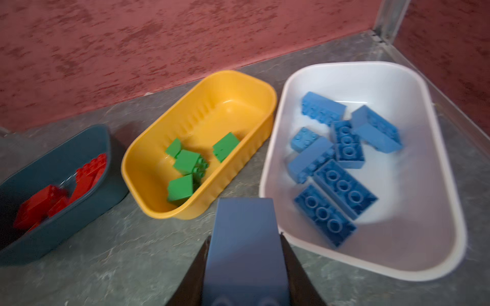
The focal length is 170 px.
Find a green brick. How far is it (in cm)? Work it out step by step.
Location: (228, 142)
Endpoints: (215, 156), (235, 136)
Span in the image = √((235 - 215)² + (156 - 136)²) = 28 px
Physical span ≈ 4.3 cm
Depth = focal length · physical span / span in the image = 170 · 4.3 / 28 = 26.1 cm
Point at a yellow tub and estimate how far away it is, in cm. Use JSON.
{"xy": [230, 103], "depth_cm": 36.0}
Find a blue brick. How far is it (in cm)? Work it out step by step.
Location: (327, 218)
Endpoints: (315, 224), (333, 206)
Span in the image = √((333 - 315)² + (224 - 206)²) = 25 px
Physical span ≈ 2.8 cm
Depth = focal length · physical span / span in the image = 170 · 2.8 / 25 = 19.0 cm
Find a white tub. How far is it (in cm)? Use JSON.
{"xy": [407, 242], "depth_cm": 17.4}
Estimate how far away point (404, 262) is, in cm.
15.0
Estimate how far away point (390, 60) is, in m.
0.320
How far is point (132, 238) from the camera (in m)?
0.270
